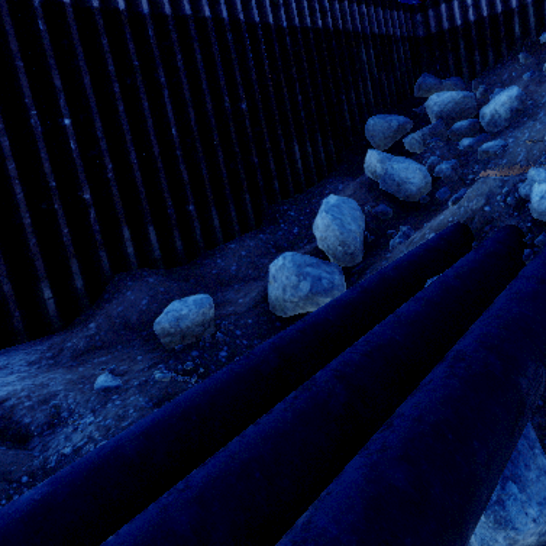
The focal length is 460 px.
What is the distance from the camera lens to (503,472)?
3050mm

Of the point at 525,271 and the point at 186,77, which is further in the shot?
the point at 186,77

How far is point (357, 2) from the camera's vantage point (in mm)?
13634

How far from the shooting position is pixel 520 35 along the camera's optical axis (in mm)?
13755

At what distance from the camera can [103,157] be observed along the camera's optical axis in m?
8.63

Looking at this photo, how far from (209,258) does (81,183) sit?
2798 mm

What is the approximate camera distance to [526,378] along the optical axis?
3.13 m

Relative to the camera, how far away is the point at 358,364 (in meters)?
3.52

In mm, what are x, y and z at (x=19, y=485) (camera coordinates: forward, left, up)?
(5064, 2316, -1919)

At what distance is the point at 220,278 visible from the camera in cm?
939

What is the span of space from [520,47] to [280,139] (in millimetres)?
9535

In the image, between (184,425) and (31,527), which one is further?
(184,425)

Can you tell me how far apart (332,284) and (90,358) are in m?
3.70

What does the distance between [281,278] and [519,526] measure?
5.08 m

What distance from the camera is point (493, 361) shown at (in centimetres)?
312

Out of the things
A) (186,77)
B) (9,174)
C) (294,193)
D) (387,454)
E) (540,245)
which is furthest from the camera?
(294,193)

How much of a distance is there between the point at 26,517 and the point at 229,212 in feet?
26.8

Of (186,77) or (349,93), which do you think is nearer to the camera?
(186,77)

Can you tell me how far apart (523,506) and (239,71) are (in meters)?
10.2

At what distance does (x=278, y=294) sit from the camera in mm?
7594

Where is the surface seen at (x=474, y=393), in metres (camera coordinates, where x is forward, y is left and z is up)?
(2.87, -1.25, -0.73)

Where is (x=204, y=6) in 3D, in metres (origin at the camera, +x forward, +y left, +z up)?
(9.76, 1.52, 5.92)

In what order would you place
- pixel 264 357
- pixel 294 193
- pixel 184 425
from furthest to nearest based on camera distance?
pixel 294 193 > pixel 264 357 > pixel 184 425
